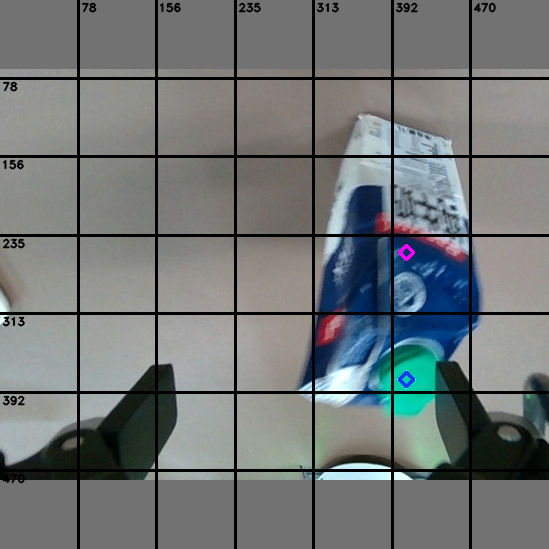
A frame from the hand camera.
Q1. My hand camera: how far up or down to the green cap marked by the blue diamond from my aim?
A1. You need 1.9 cm down.

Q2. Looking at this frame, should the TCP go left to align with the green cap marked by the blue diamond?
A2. no

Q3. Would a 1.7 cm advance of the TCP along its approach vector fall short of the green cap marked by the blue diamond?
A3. yes

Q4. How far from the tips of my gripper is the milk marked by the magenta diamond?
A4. The gap is 7.1 cm.

